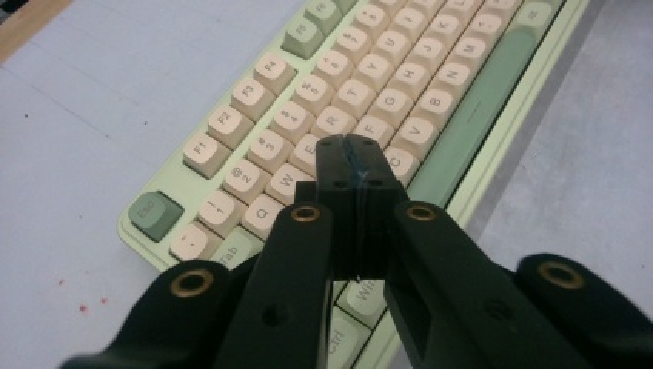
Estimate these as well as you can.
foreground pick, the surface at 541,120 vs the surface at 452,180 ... The surface at 452,180.
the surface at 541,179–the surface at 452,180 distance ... 57 mm.
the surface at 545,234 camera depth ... 156 mm.
